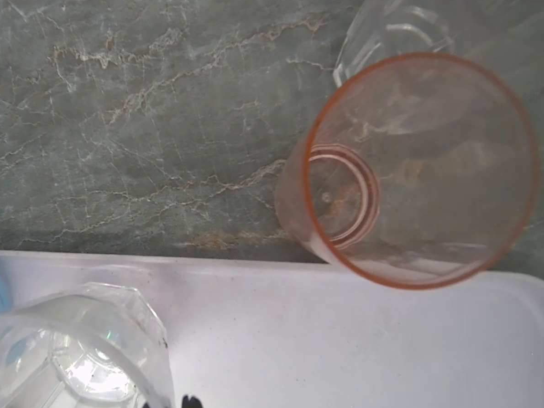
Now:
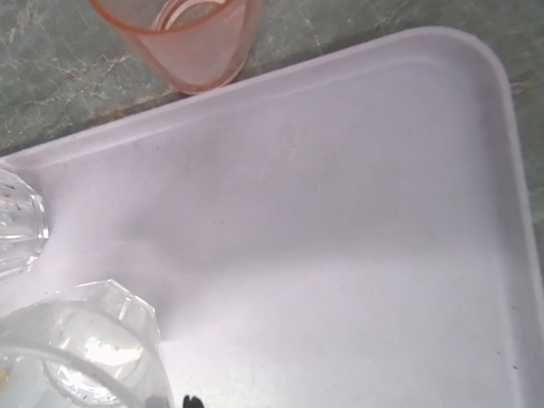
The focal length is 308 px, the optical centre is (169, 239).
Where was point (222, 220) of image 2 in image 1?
[304, 377]
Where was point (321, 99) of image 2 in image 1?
[421, 295]
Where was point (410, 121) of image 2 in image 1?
[491, 339]
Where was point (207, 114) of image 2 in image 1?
[312, 273]
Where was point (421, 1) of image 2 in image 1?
[519, 238]
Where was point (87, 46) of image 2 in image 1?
[200, 160]
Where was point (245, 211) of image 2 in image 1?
[329, 376]
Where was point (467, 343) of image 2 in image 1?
out of view
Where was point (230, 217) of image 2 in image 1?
[313, 378]
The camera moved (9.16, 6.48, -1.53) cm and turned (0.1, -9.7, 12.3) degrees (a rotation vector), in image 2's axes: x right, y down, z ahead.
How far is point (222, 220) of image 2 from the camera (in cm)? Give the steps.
In image 1: (304, 377)
Lens distortion: small, but non-square pixels can throw off triangulation
Depth by eye ≈ 17.8 cm
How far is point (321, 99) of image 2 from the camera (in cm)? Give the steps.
In image 1: (421, 295)
Lens distortion: small, but non-square pixels can throw off triangulation
Depth by eye ≈ 16.1 cm
